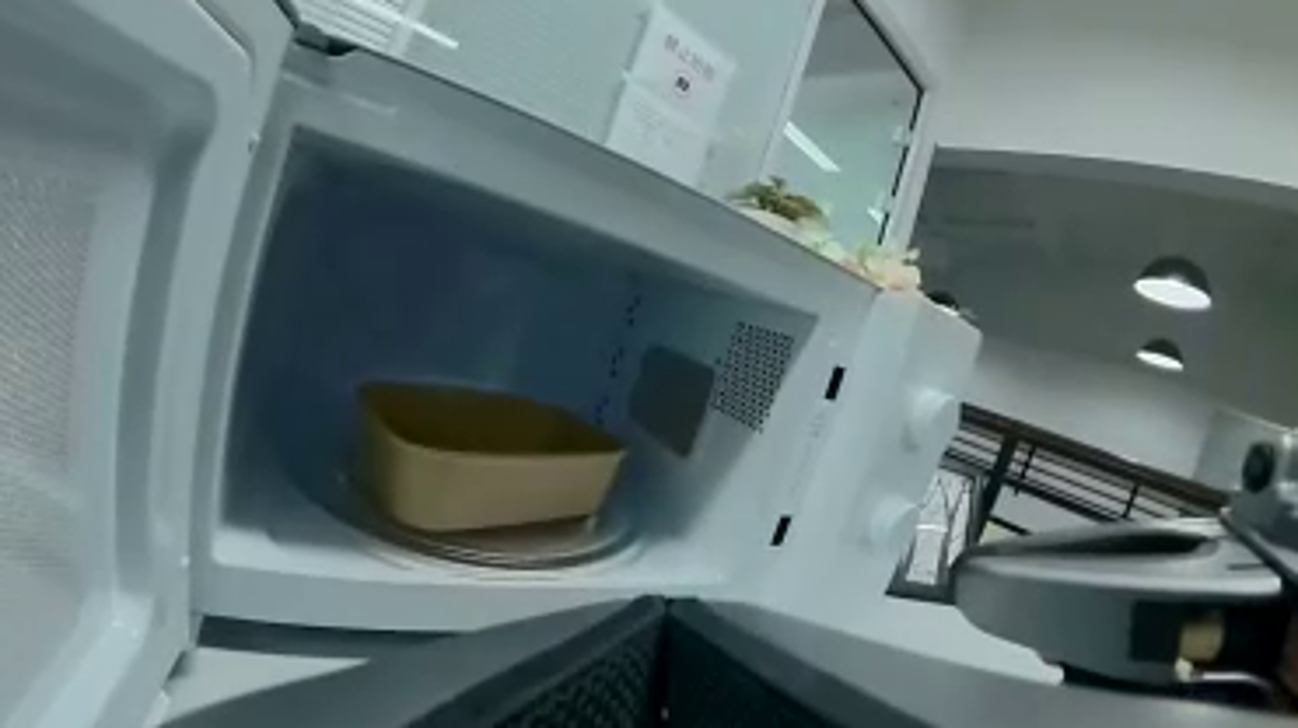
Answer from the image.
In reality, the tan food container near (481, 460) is 0.155 m wide.
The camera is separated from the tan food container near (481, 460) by 0.258 m.
